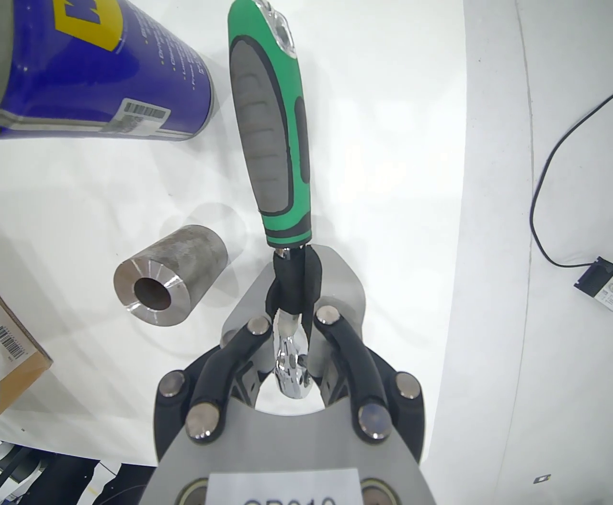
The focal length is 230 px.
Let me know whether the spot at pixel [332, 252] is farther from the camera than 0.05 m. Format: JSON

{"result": true}

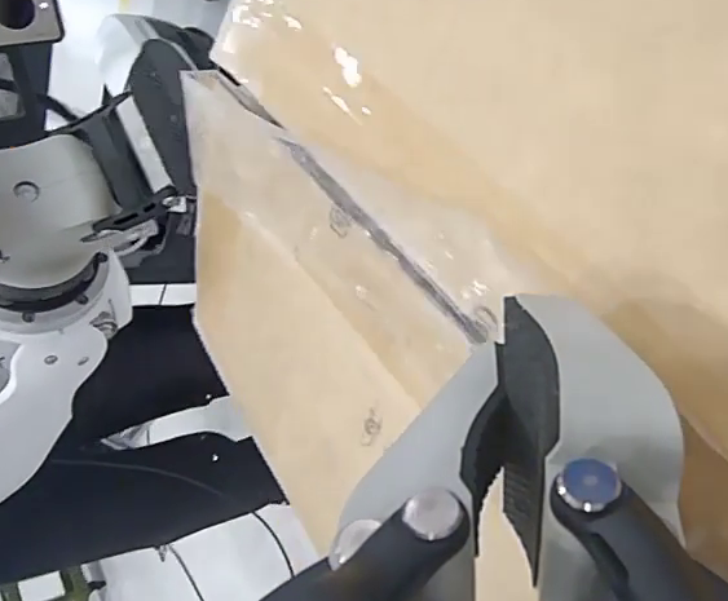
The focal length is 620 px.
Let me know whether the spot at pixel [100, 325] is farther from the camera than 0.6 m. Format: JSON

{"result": false}

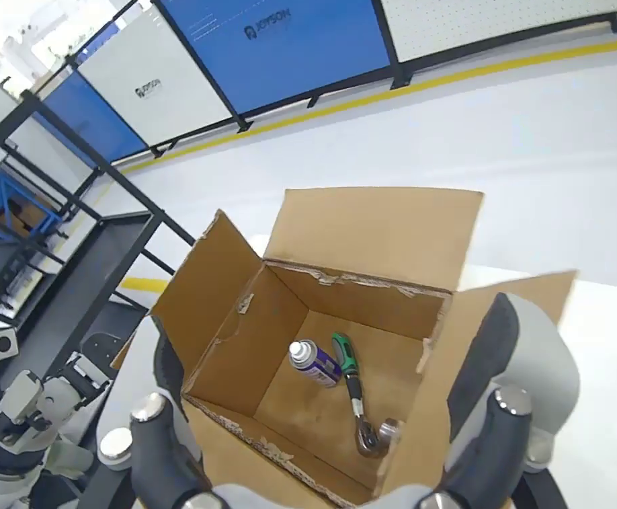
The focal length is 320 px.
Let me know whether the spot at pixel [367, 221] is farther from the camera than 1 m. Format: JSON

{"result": false}

